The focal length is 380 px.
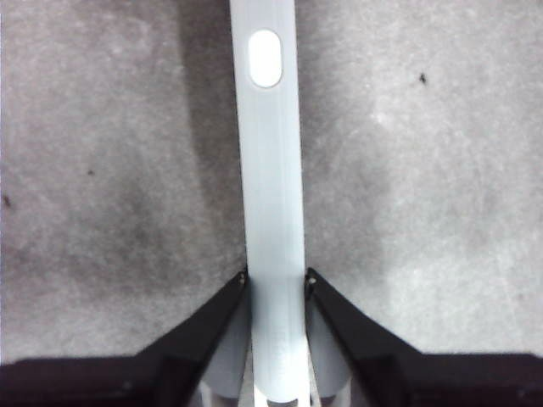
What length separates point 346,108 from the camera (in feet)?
0.437

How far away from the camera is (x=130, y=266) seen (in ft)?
0.429

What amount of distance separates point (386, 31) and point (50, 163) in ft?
0.396

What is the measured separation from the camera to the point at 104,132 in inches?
5.00

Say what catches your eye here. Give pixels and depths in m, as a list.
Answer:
- grey handle (272, 169): 0.112 m

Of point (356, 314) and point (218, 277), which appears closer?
point (356, 314)

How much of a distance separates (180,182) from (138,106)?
0.093ft

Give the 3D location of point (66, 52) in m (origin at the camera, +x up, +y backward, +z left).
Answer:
(0.049, -0.125, 0.068)

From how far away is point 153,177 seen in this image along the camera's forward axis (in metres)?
0.129

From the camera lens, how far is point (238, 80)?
111 mm

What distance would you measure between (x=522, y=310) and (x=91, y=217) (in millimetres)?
158

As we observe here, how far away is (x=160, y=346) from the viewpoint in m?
0.083

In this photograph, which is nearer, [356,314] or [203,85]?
[356,314]

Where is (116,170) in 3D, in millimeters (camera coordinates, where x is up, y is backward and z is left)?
(11, -128, 53)

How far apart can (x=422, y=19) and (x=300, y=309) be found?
0.107 m

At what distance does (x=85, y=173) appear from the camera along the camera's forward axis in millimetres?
127

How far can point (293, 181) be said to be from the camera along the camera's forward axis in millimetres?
114
